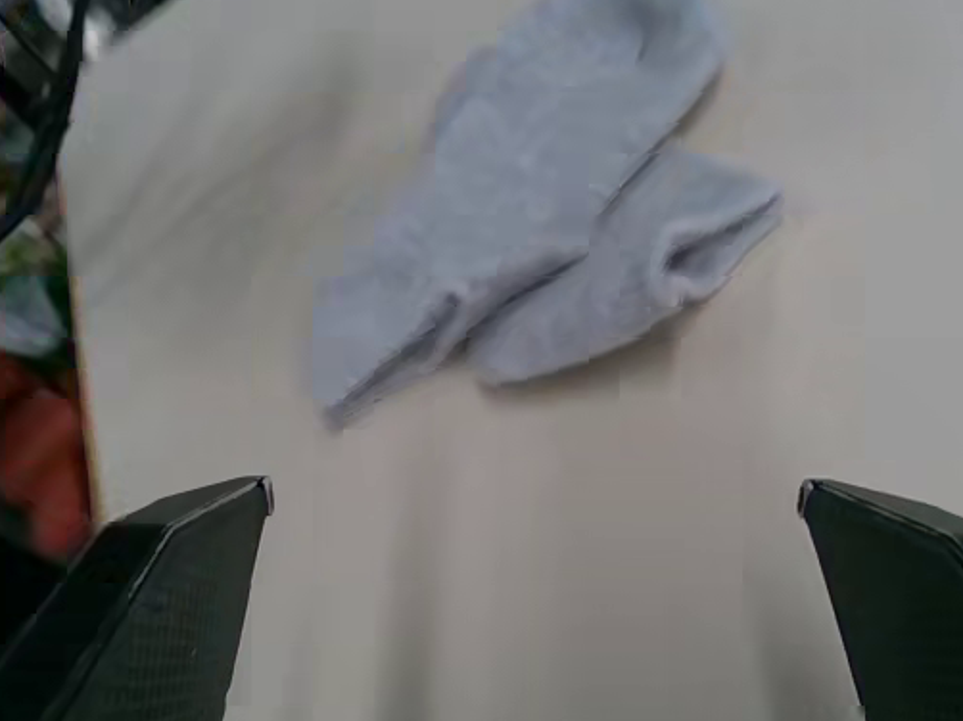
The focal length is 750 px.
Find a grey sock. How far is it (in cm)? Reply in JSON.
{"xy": [670, 246], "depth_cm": 17.7}
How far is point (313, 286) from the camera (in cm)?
26.0
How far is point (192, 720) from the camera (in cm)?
7.5
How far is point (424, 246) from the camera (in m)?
0.245
